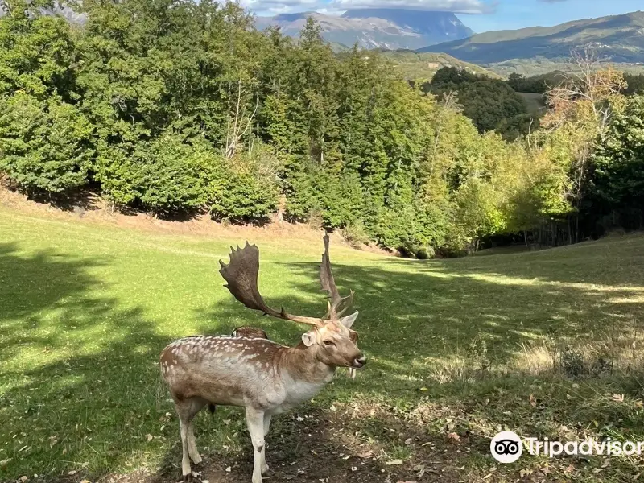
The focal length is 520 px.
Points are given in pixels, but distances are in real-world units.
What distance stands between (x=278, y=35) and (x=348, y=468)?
6528cm

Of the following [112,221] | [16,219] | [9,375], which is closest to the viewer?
[9,375]

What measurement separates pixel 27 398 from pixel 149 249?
28.3m

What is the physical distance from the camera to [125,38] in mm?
53383

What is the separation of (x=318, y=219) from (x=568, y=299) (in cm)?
3891

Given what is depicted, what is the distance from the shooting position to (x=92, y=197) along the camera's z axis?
51.3 m

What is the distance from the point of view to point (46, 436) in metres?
7.37

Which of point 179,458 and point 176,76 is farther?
point 176,76

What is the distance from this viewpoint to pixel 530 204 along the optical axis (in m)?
55.9

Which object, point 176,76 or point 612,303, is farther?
point 176,76

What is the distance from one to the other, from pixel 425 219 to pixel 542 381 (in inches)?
2238

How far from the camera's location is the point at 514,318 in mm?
20728

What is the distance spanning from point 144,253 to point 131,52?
29441 mm

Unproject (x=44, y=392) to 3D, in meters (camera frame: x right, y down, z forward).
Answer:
(-5.82, 3.17, 10.76)

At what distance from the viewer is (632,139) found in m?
52.4

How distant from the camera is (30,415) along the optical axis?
8553 millimetres

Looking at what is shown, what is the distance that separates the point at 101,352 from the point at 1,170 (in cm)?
3748

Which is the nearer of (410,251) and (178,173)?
(178,173)

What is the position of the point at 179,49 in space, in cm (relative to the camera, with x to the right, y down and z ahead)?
(-1538, -2076, 5582)

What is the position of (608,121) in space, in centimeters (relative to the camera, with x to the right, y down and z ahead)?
(3497, -1472, 6443)

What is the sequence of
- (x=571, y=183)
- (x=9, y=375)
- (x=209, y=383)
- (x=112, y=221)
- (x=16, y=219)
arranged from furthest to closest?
(x=571, y=183)
(x=112, y=221)
(x=16, y=219)
(x=9, y=375)
(x=209, y=383)

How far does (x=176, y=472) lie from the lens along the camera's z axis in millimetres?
5789

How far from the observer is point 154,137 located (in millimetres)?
54946
